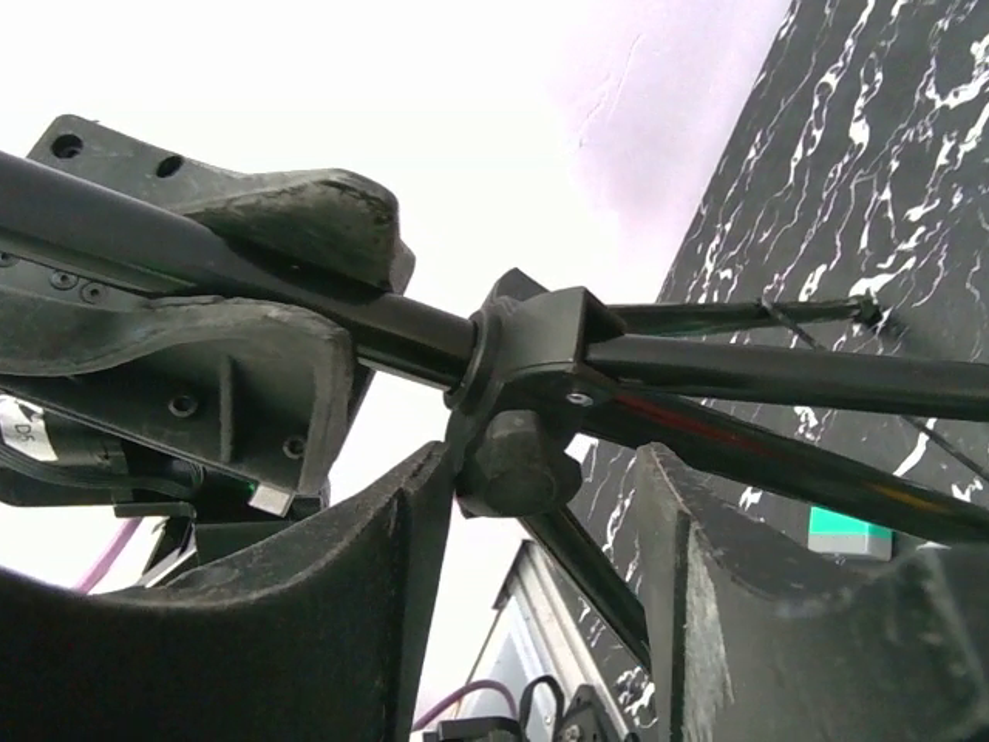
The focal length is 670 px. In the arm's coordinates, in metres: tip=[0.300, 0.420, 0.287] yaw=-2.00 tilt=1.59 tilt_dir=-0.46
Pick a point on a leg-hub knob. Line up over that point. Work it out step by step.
Leg-hub knob: at (513, 456)
Going straight down, the gripper lands at: (540, 457)
Gap right in the image ≈ 0.006 m (measured in the arm's xy plane; from this camera angle, the point appears left of the landing spot)
Gap up in the image ≈ -0.007 m
Image right, in the arm's axes = (cos(yaw), sin(yaw)) = (cos(-2.00), sin(-2.00)) = (-0.416, -0.909)
Image up, in the arm's axes = (-sin(yaw), cos(yaw)) = (0.909, -0.416)
Move = gap right × image right + gap up × image up = 0.006 × (-0.416, -0.909) + (-0.007) × (0.909, -0.416) = (-0.009, -0.003) m
New position = tip + move = (0.300, 0.420) + (-0.009, -0.003) = (0.291, 0.417) m
Length of the move = √((-0.009)² + (-0.003)²) = 0.009 m
Lined up before moving (within 0.02 m)? 0.009 < 0.02, so yes
